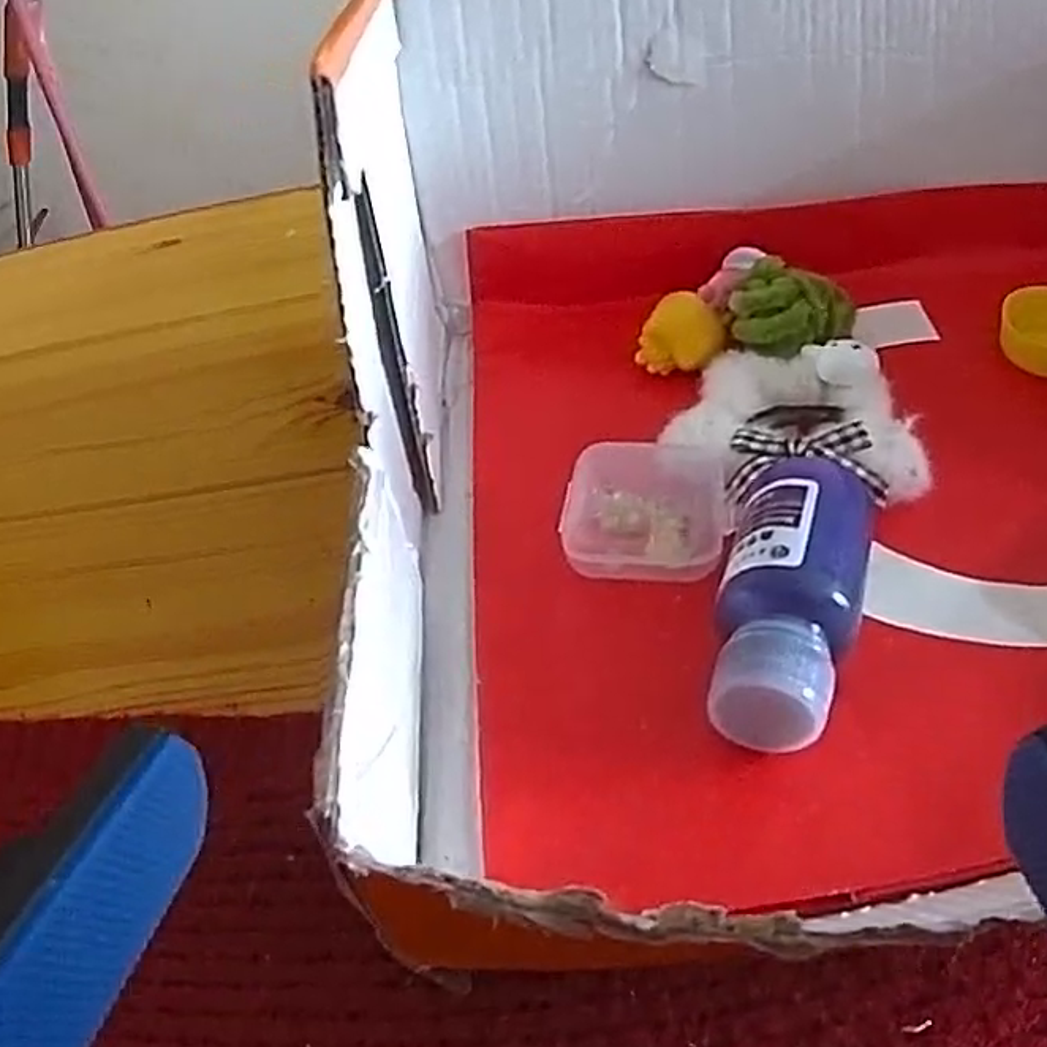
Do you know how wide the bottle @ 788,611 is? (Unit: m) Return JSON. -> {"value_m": 0.026}
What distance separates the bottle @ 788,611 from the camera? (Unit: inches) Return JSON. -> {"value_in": 6.6}
